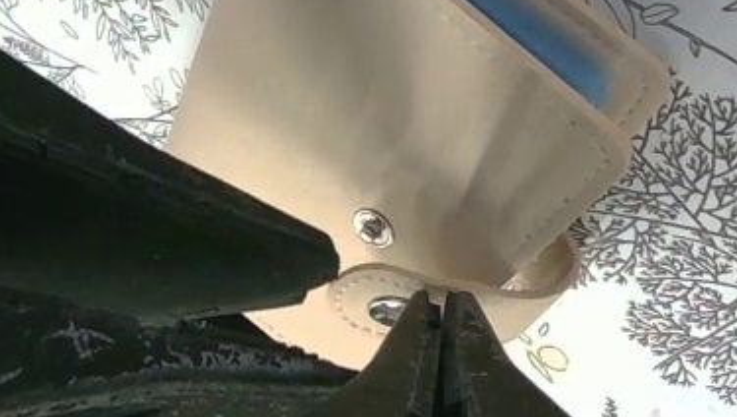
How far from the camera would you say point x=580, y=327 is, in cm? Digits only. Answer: 18
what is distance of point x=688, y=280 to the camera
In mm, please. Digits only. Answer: 158
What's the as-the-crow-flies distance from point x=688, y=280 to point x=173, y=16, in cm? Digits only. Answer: 12
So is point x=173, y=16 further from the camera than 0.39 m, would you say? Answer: No
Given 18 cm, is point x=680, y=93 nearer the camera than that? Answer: Yes
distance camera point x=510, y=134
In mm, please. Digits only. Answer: 135
